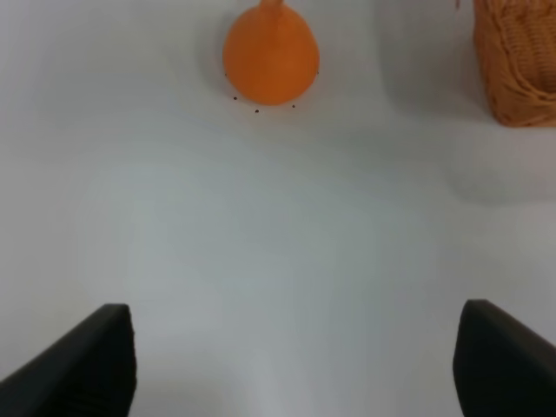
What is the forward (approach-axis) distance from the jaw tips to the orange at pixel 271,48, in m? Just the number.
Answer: 0.336
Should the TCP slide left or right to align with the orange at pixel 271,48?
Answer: left
